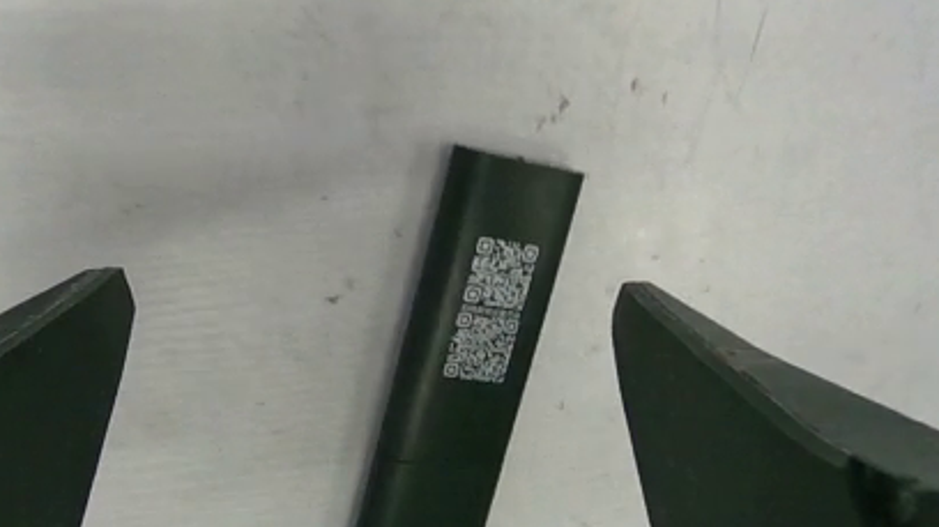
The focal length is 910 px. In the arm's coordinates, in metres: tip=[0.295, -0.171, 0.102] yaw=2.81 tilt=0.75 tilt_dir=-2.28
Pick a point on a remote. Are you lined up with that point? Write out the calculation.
Remote: at (454, 436)
Where the gripper would land if lowered straight down: (264, 188)
Error right in the image ≈ 0.049 m
Error up in the image ≈ -0.072 m
Image right, in the arm's axes = (cos(yaw), sin(yaw)) = (cos(2.81), sin(2.81)) = (-0.946, 0.326)
Image up, in the arm's axes = (-sin(yaw), cos(yaw)) = (-0.326, -0.946)
Move = error right · image right + error up · image up = 0.049 · (-0.946, 0.326) + (-0.072) · (-0.326, -0.946) = (-0.023, 0.084) m
Goal = tip + move = (0.295, -0.171) + (-0.023, 0.084) = (0.272, -0.087) m
Distance to move = √((-0.023)² + 0.084²) = 0.087 m
Lined up (within 0.02 m)? 0.087 ≥ 0.02, so no
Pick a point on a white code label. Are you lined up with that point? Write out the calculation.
White code label: at (495, 302)
Where the gripper would land if lowered straight down: (264, 188)
Error right in the image ≈ 0.060 m
Error up in the image ≈ -0.033 m
Image right, in the arm's axes = (cos(yaw), sin(yaw)) = (cos(2.81), sin(2.81)) = (-0.946, 0.326)
Image up, in the arm's axes = (-sin(yaw), cos(yaw)) = (-0.326, -0.946)
Move = error right · image right + error up · image up = 0.060 · (-0.946, 0.326) + (-0.033) · (-0.326, -0.946) = (-0.046, 0.051) m
Goal = tip + move = (0.295, -0.171) + (-0.046, 0.051) = (0.249, -0.120) m
Distance to move = √((-0.046)² + 0.051²) = 0.069 m
Lined up (within 0.02 m)? 0.069 ≥ 0.02, so no
